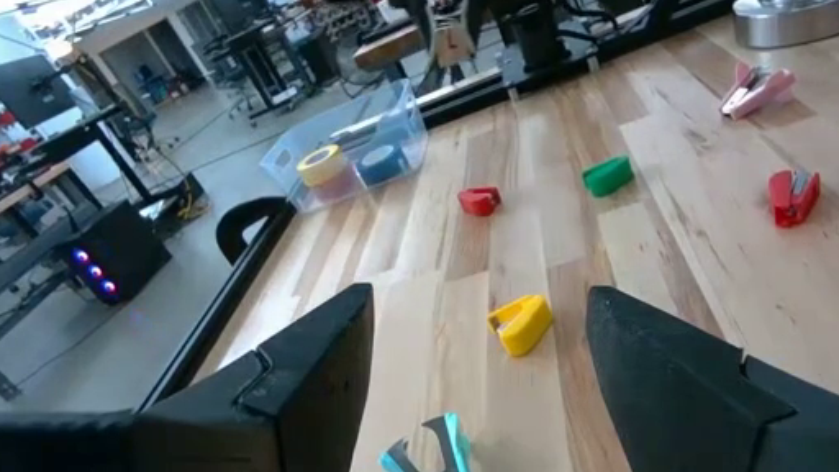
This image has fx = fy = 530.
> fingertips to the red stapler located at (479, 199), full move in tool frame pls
Right: 2.6 centimeters, then down: 8.5 centimeters, then forward: 36.6 centimeters
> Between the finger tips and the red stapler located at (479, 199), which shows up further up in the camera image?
The red stapler located at (479, 199)
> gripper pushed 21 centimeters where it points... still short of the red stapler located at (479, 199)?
Yes
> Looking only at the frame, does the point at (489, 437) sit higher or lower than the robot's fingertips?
Lower
